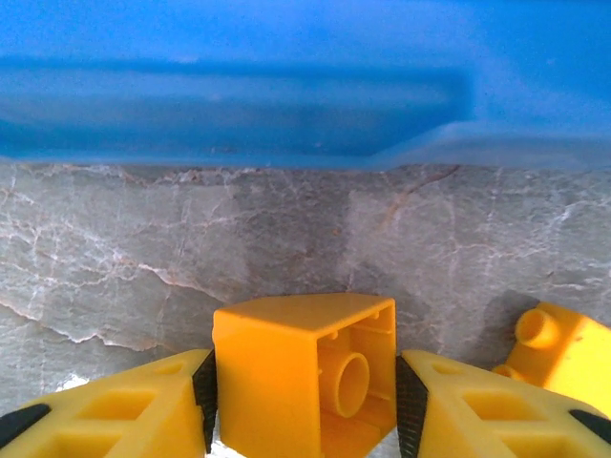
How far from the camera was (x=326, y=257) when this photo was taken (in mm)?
97

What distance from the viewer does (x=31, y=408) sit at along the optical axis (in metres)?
0.06

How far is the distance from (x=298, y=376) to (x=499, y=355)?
0.06 meters

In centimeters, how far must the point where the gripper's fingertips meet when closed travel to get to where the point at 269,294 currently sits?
2.1

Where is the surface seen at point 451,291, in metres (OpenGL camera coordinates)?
(0.039, -0.016, -0.098)

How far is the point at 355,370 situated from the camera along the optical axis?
0.08 metres

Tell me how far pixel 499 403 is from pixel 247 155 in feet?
0.22

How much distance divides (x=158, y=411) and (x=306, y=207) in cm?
5.6

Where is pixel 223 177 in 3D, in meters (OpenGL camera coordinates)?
(-0.019, 0.013, -0.095)

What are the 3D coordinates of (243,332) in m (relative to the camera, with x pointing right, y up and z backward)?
(-0.012, -0.021, -0.077)

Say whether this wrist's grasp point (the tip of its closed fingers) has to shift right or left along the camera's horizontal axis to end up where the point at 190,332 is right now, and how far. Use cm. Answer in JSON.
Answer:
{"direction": "left", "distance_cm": 3.0}

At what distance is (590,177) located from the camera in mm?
98

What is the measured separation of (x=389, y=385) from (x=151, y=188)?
76 mm

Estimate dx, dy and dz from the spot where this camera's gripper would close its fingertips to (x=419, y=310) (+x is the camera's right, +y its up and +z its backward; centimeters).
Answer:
(3.0, 1.4, -0.5)

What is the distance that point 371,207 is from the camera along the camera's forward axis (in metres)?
0.10

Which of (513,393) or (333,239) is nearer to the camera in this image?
(513,393)

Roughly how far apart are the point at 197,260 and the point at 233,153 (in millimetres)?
40

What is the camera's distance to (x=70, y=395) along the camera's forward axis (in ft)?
0.22

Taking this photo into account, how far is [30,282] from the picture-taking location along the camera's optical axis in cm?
9.5

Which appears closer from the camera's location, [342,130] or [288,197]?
[342,130]

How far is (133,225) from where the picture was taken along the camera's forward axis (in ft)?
0.31

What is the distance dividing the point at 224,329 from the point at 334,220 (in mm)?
38

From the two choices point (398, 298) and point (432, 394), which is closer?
point (432, 394)

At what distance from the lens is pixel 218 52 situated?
0.04 metres
